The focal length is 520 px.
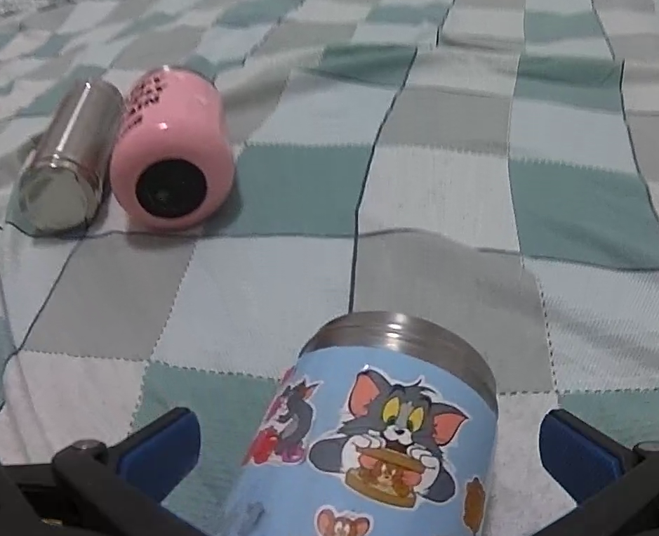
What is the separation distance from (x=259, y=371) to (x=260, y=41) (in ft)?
1.441

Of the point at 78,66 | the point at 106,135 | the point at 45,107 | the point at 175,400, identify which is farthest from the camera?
the point at 78,66

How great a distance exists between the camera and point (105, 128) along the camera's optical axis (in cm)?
37.9

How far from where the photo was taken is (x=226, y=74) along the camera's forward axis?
0.475 m

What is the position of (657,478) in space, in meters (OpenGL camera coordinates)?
(0.054, -0.035, -0.069)

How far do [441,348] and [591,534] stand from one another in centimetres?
10.3

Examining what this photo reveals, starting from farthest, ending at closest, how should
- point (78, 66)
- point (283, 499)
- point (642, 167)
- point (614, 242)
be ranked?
point (78, 66)
point (642, 167)
point (614, 242)
point (283, 499)

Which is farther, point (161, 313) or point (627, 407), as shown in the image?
point (161, 313)

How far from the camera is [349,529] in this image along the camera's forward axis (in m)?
0.116

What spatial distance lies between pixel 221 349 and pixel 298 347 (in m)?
0.040

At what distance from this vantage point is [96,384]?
248mm

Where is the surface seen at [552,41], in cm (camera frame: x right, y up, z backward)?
(24.2, 25.5, -50.4)

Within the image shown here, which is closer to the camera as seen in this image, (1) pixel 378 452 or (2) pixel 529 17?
(1) pixel 378 452

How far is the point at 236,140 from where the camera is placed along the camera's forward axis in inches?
15.93

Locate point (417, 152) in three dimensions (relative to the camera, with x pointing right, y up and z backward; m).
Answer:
(0.062, 0.083, -0.365)

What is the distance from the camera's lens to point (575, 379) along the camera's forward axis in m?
0.216

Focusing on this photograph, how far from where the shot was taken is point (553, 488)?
182 millimetres

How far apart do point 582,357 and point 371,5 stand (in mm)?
553

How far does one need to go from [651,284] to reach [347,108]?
275 mm

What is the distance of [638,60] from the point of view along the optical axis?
1.437ft

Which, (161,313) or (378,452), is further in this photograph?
(161,313)

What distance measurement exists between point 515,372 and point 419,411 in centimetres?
10.2

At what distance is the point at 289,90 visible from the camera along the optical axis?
44.4cm
